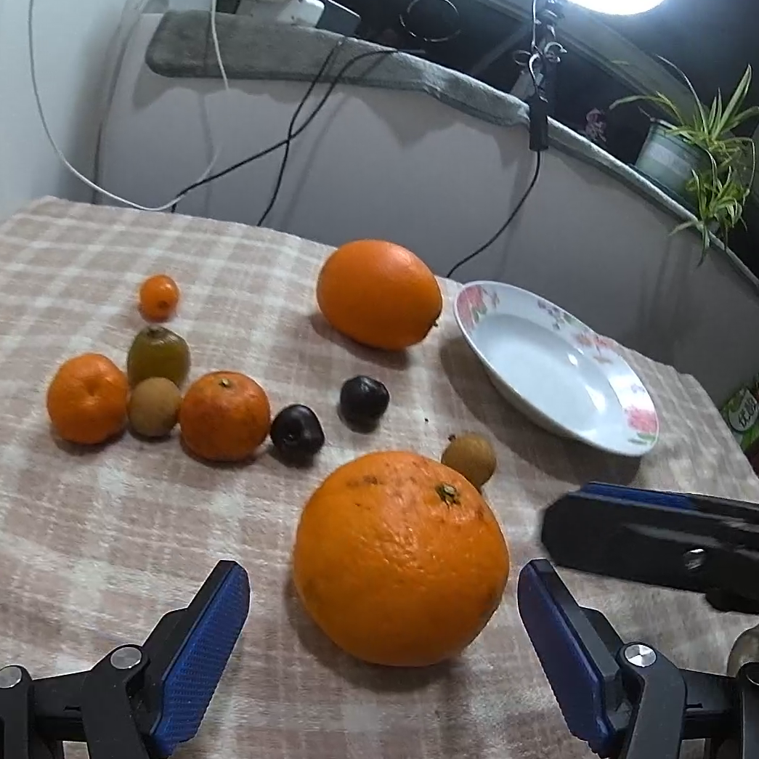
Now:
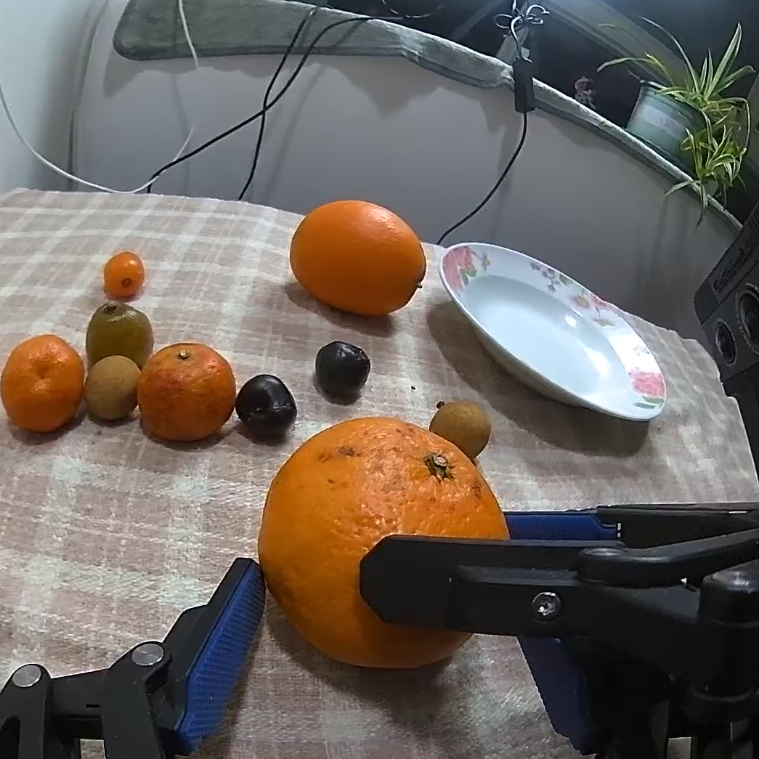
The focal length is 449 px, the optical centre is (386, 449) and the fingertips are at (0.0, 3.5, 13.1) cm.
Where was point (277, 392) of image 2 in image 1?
[309, 421]
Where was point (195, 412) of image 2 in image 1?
[235, 436]
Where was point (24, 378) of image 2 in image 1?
[73, 394]
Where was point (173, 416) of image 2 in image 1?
[215, 438]
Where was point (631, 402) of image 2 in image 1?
[625, 438]
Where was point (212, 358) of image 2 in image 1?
[251, 387]
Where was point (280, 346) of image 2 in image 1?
[307, 376]
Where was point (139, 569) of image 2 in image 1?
[183, 576]
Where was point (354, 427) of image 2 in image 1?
[377, 459]
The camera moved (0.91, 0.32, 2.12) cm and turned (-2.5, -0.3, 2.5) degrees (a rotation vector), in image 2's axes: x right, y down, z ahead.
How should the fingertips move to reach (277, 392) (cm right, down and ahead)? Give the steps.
In image 1: (309, 421)
Lens distortion: small
Without the rotation = (309, 421) rotated by (2.5, 0.3, -2.5) degrees = (310, 405)
Disparity in x = 310 - 277 = 33 px
Pixels from centre = 310 - 386 = -76 px
Depth = (focal length × move right - pixels from centre × move ahead) / disparity = (449 × 0.91 - (-76) × 2.12) / 33 = (408.59 - (-161.12)) / 33 = 569.71 / 33 = 17.3 cm
Right of the camera = (x - centre x) × depth / focal length = (277 - 386) × 17.3 / 449 = -4.2 cm
Down from the camera = (y - centre y) × depth / focal length = (392 - 449) × 17.3 / 449 = -2.2 cm
From the fingertips = (right, down, depth) - fingertips = (-4.2, -2.2, 17.3) - (0.0, 3.5, 13.1) = (-4.2, -5.7, 4.2) cm
Would the fingertips close on that exact spot? no
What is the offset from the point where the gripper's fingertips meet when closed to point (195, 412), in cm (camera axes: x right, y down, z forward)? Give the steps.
In image 1: (235, 436)
Lens distortion: too large to triangulate
Depth ≈ 14.9 cm
Right of the camera ≈ -6.8 cm
Down from the camera ≈ -1.3 cm
From the fingertips = (right, down, depth) - fingertips = (-6.8, -1.3, 14.9) - (0.0, 3.5, 13.1) = (-6.8, -4.8, 1.8) cm
Would the fingertips close on that exact spot? no
